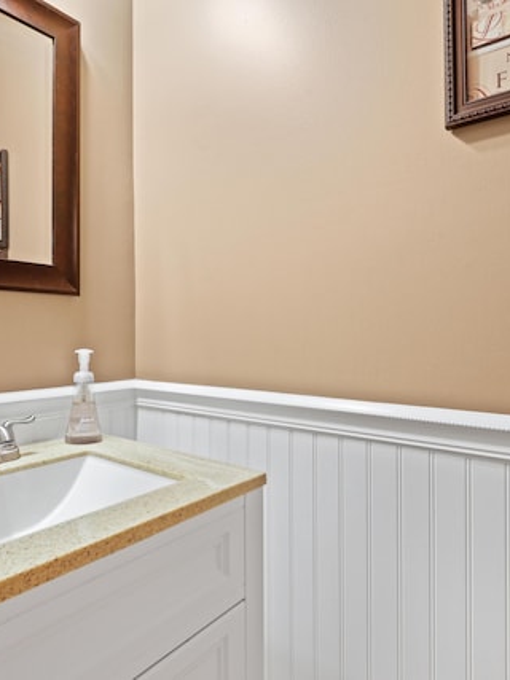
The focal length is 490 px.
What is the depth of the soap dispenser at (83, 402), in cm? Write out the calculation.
Edge pixels: (83, 348), (83, 444)
Actual size ≈ 21.4 cm
Size in the image = 444 - 348 = 96 px
Distance = focal length * actual size / size in the image = 490 * 21.4 / 96 = 109.2 cm
